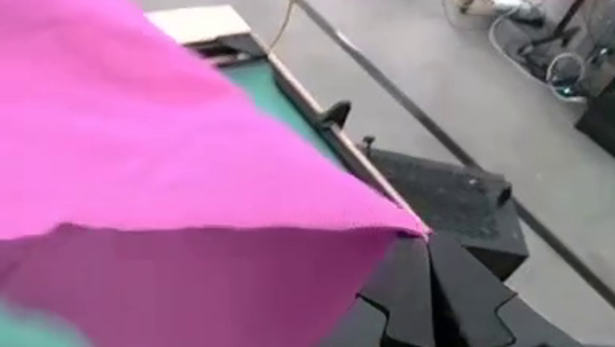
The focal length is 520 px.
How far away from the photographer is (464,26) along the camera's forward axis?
9.721ft

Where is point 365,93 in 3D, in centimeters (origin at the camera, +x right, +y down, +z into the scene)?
(25.8, -35.0, 228.1)

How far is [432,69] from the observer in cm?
254.1

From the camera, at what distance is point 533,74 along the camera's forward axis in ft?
9.054

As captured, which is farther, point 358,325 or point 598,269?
point 598,269

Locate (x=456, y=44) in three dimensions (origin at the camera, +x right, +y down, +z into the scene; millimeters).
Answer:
(819, -709, 2778)

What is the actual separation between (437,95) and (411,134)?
1.137 ft

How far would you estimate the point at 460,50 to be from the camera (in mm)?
2746

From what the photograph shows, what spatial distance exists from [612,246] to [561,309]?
0.479 metres

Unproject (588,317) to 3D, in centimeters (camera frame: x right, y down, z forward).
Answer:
(96.0, 49.3, 169.3)

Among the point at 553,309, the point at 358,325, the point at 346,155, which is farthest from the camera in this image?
the point at 553,309

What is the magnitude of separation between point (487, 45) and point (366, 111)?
3.718 feet

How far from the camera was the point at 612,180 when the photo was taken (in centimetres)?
227.7

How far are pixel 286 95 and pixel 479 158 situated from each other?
1.536 m

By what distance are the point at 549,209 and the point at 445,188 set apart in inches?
43.99

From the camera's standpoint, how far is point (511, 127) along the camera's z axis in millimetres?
2369

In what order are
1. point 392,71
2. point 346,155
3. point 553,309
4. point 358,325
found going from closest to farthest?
1. point 358,325
2. point 346,155
3. point 553,309
4. point 392,71

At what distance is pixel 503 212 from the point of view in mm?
1143

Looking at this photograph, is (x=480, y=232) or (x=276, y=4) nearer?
(x=480, y=232)

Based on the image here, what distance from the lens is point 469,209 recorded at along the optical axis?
1112 mm

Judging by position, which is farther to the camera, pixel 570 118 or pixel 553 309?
pixel 570 118

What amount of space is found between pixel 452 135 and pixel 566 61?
1.009 meters

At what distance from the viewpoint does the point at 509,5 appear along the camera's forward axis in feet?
9.526
